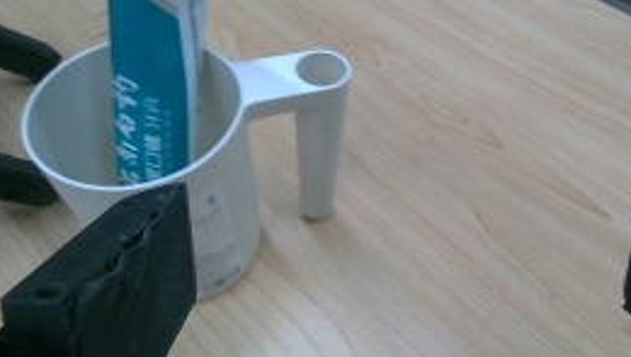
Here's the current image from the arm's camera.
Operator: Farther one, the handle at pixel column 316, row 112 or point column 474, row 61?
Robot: point column 474, row 61
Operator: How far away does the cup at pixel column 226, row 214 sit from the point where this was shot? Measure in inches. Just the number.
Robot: 8.2
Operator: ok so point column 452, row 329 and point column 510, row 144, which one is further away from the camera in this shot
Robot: point column 510, row 144
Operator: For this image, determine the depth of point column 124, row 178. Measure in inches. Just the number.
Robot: 8.4
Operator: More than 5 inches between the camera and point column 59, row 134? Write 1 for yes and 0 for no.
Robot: 1
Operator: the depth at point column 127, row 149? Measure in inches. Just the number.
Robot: 8.0
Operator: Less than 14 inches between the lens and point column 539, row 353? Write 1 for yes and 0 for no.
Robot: 1
